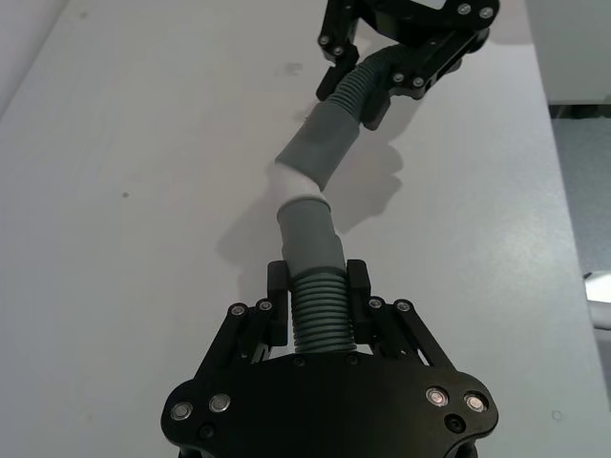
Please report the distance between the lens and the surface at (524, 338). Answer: 22 centimetres
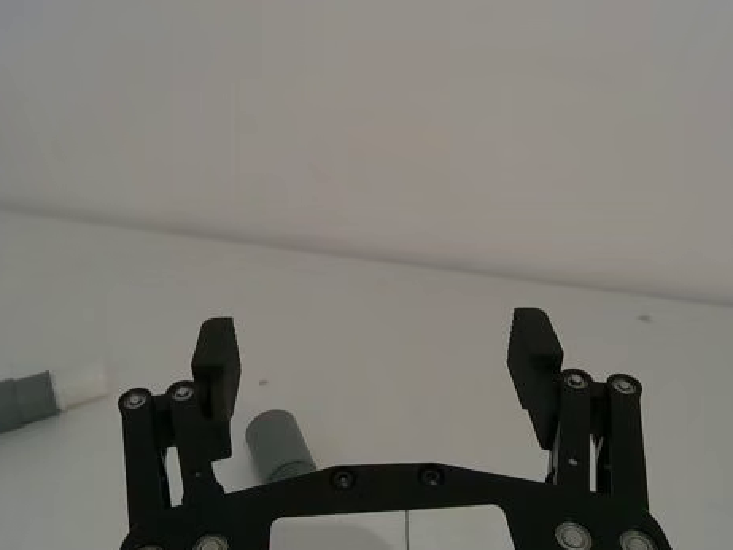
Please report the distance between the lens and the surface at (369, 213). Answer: 47 centimetres
